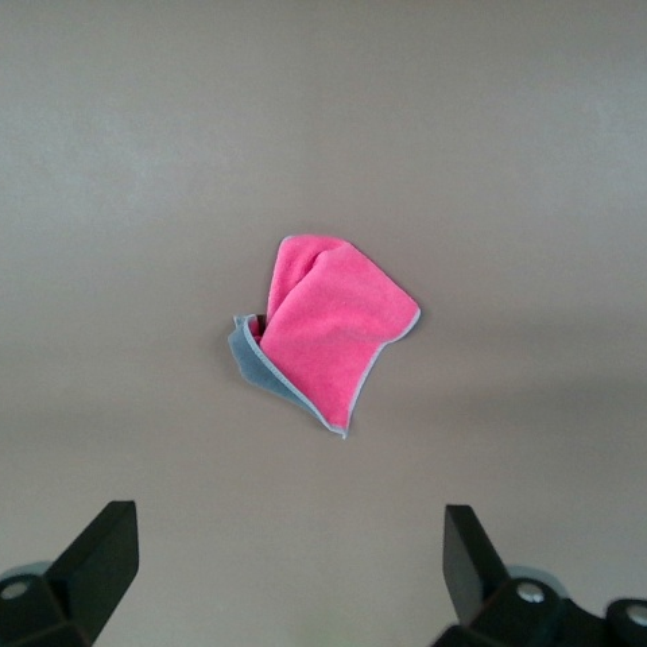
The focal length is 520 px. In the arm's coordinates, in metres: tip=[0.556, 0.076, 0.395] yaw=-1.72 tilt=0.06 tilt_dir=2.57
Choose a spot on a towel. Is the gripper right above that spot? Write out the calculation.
Towel: pixel (334, 309)
Spot straight below the gripper: (326, 320)
Offset right in the image ≈ 0.009 m
Offset up in the image ≈ 0.013 m
Image right, in the arm's axes = (cos(yaw), sin(yaw)) = (cos(-1.72), sin(-1.72)) = (-0.149, -0.989)
Image up, in the arm's axes = (-sin(yaw), cos(yaw)) = (0.989, -0.149)
Move = offset right × image right + offset up × image up = 0.009 × (-0.149, -0.989) + 0.013 × (0.989, -0.149) = (0.012, -0.011) m
Goal = tip + move = (0.556, 0.076) + (0.012, -0.011) = (0.568, 0.065) m
Distance to move = √(0.012² + (-0.011)²) = 0.016 m
Lined up (within 0.02 m)? 0.016 < 0.02, so yes
